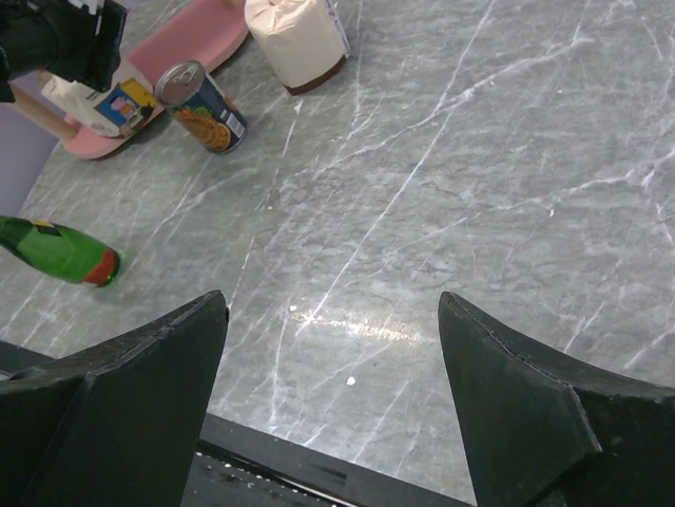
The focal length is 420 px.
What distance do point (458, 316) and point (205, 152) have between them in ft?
1.91

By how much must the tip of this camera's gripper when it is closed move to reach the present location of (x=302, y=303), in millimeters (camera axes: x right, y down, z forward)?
(-44, 41, 321)

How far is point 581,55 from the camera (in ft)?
1.55

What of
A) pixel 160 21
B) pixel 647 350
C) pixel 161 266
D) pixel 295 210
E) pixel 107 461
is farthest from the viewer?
pixel 160 21

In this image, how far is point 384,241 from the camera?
0.47 m

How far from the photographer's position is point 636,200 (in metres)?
0.39

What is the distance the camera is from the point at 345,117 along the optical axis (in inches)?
21.86

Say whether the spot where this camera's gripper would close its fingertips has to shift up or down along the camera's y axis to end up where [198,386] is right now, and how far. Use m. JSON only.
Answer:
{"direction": "down", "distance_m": 0.021}

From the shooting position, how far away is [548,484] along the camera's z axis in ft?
0.23

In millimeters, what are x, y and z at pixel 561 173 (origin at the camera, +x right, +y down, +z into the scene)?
(225, -81, 428)

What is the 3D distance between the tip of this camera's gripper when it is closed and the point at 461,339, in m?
0.05

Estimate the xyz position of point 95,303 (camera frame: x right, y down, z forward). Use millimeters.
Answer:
(-353, 73, 579)

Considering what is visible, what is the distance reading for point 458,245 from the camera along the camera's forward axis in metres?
0.43

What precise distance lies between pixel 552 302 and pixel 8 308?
76.3 cm

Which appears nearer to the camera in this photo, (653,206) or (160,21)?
(653,206)

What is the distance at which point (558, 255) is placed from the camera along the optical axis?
39.9cm

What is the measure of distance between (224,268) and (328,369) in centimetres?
19.4

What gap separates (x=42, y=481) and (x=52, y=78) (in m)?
0.69

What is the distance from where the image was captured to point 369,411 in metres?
0.40

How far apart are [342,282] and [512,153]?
23.6 centimetres

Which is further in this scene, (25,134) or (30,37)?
(25,134)

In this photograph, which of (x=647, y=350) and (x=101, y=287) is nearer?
(x=647, y=350)

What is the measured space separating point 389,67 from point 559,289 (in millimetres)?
366

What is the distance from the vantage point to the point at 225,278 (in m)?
0.52

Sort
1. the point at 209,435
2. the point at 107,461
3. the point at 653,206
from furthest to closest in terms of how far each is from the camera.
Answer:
the point at 209,435
the point at 653,206
the point at 107,461

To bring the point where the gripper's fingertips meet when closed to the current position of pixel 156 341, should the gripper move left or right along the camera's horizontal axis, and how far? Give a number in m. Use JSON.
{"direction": "left", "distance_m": 0.038}

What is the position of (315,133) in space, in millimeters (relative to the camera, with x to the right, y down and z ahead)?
(-40, -160, 561)
